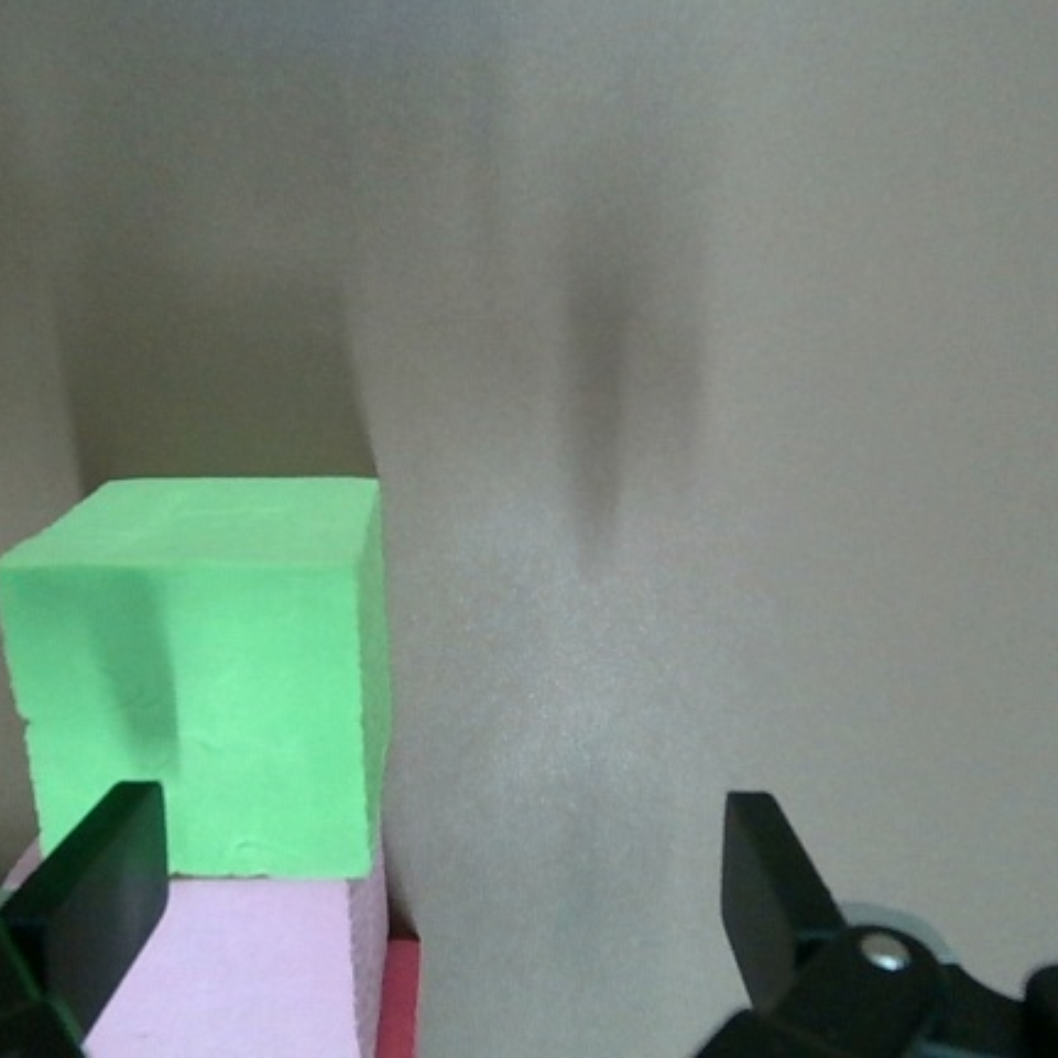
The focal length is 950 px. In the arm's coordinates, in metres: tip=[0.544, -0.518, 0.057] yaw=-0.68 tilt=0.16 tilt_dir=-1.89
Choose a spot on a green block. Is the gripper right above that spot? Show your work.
Green block: pixel (206, 667)
Spot straight below the gripper: (448, 679)
Gap right in the image: about -0.038 m
Gap up in the image: about 0.033 m
Image right, in the arm's axes = (cos(yaw), sin(yaw)) = (cos(-0.68), sin(-0.68)) = (0.778, -0.629)
Image up, in the arm's axes = (-sin(yaw), cos(yaw)) = (0.629, 0.778)
Move = gap right * image right + gap up * image up = -0.038 * (0.778, -0.629) + 0.033 * (0.629, 0.778) = (-0.009, 0.050) m
Goal = tip + move = (0.544, -0.518) + (-0.009, 0.050) = (0.535, -0.468) m
Distance to move = sqrt((-0.009)^2 + 0.050^2) = 0.051 m
Lined up (within 0.02 m)? 0.051 >= 0.02, so no
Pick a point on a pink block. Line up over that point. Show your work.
Pink block: pixel (243, 975)
Spot straight below the gripper: (448, 679)
Gap right in the image: about -0.039 m
Gap up in the image: about -0.030 m
Image right, in the arm's axes = (cos(yaw), sin(yaw)) = (cos(-0.68), sin(-0.68)) = (0.778, -0.629)
Image up, in the arm's axes = (-sin(yaw), cos(yaw)) = (0.629, 0.778)
Move = gap right * image right + gap up * image up = -0.039 * (0.778, -0.629) + (-0.030) * (0.629, 0.778) = (-0.049, 0.001) m
Goal = tip + move = (0.544, -0.518) + (-0.049, 0.001) = (0.495, -0.517) m
Distance to move = sqrt((-0.049)^2 + 0.001^2) = 0.049 m
Lined up already (within 0.02 m)? 0.049 >= 0.02, so no
